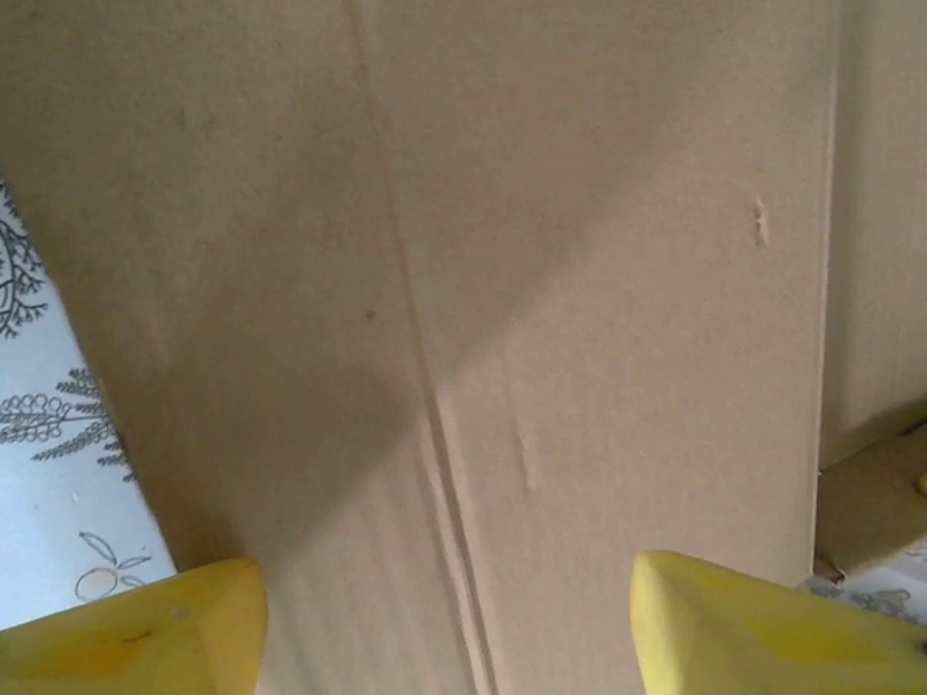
what is distance of the brown cardboard box at 440,279 to the camera
A rough figure will do.
Around 0.10 meters.
What left-right and up-down translation of the end effector aligns it with the brown cardboard box at 440,279, leaving depth alone? A rough figure will do.
Approximately 0.00 meters left and 0.04 meters up.
